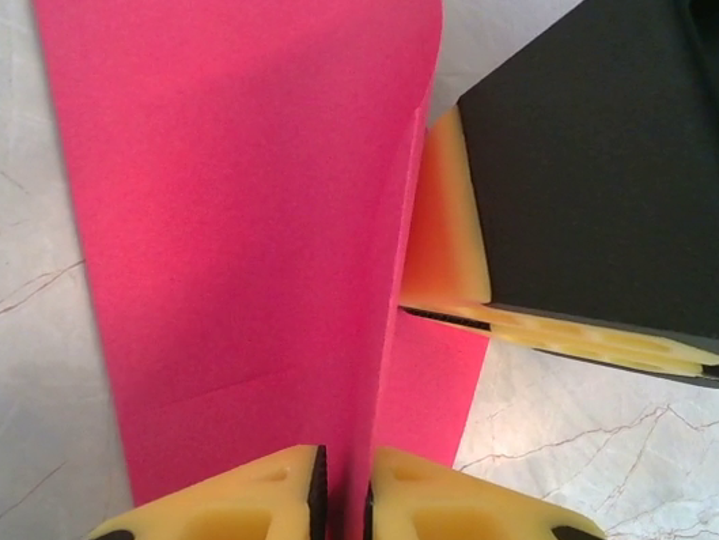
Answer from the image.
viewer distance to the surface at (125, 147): 10 centimeters
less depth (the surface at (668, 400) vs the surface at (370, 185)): the surface at (370, 185)
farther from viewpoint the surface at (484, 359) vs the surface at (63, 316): the surface at (484, 359)
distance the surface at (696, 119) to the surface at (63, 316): 10 centimeters
